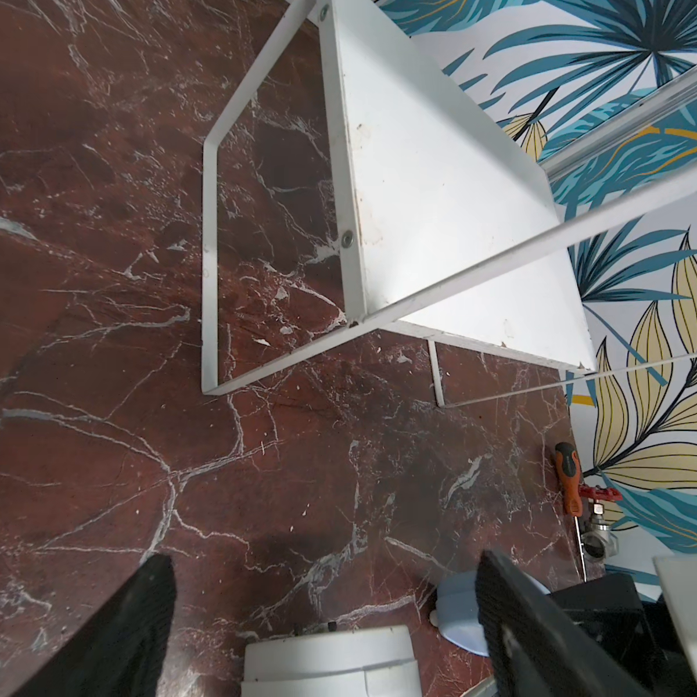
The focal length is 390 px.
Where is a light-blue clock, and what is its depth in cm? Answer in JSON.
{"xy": [455, 609], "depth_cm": 33.9}
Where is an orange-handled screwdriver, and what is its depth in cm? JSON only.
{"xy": [568, 477], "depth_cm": 59.5}
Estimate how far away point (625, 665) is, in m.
0.204
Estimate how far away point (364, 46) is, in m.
0.216
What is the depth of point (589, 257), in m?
0.756
